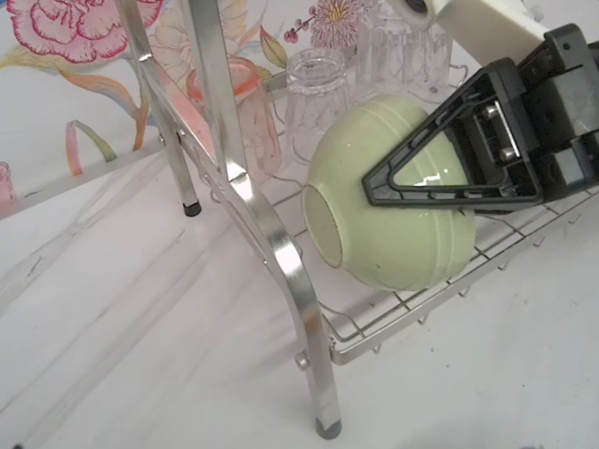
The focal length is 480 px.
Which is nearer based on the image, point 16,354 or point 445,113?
point 445,113

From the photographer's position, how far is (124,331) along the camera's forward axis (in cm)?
37.4

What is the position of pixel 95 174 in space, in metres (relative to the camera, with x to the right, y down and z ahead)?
(-0.236, -0.055, 0.545)

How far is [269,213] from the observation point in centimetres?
23.3

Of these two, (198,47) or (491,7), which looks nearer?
(198,47)

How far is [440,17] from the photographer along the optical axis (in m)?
0.271

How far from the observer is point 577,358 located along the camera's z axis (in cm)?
33.5

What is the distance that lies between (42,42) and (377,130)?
0.368m

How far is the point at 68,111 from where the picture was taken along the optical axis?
1.648ft

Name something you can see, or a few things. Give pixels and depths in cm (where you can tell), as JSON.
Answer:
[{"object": "small pink cup", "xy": [245, 114]}, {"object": "pale green ceramic bowl", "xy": [396, 247], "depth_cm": 26.3}]

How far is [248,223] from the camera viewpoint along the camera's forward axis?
0.235 m

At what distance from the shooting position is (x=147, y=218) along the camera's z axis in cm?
45.6

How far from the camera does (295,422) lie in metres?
0.319

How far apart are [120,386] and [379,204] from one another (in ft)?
0.739

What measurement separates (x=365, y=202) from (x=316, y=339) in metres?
0.072

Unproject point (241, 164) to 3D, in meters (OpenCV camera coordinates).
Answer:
(-0.030, -0.029, 0.242)

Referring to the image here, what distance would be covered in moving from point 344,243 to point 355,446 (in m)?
0.123

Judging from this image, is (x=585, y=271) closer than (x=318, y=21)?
Yes
